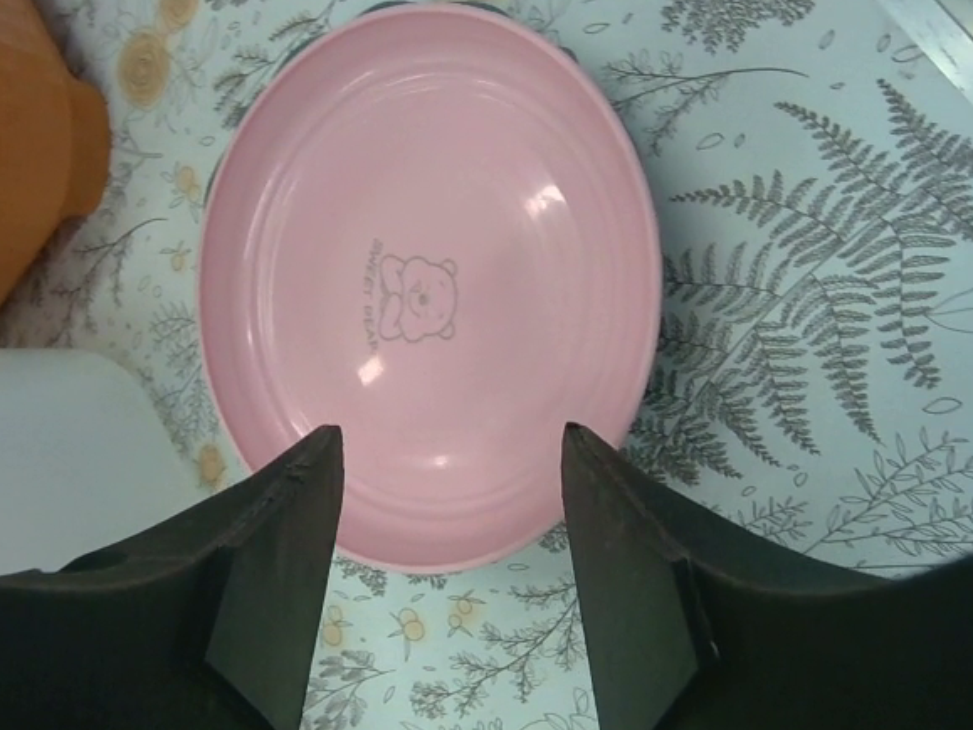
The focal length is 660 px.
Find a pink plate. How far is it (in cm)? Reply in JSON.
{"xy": [429, 268], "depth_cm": 25.1}
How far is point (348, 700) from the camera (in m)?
0.314
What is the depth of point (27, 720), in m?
0.046
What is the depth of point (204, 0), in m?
0.318
